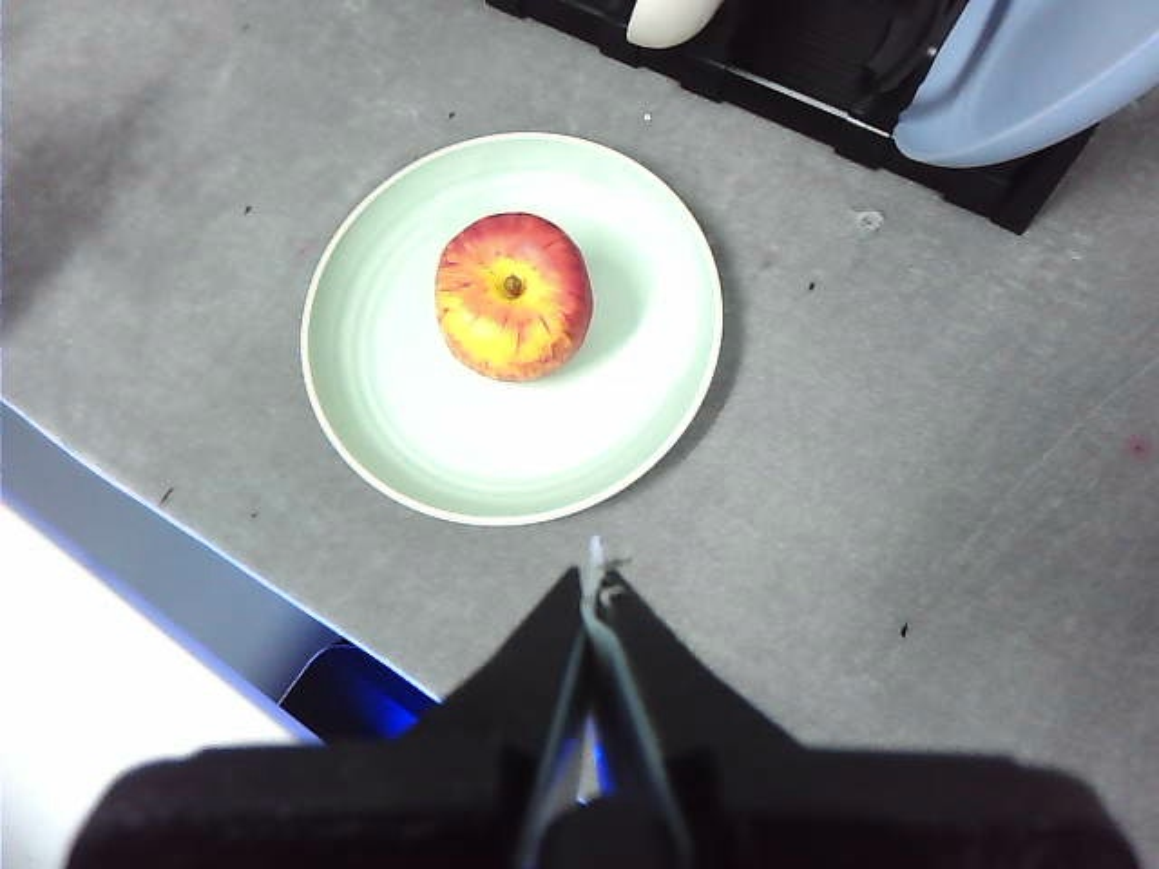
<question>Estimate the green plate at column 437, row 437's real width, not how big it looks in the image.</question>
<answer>20.1 centimeters.</answer>
